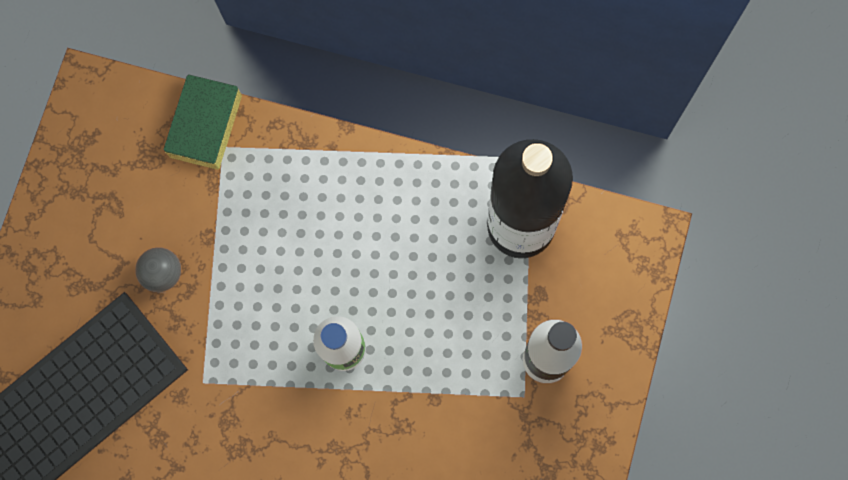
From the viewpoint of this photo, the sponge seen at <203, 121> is 1.52m away.
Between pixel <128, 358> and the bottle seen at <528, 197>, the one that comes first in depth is the bottle seen at <528, 197>.
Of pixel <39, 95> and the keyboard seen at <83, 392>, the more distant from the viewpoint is pixel <39, 95>.
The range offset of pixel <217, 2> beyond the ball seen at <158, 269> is 0.73m.
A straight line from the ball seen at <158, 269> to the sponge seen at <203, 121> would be 0.20m long.
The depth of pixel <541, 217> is 1.28m.
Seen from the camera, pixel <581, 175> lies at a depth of 2.20m.
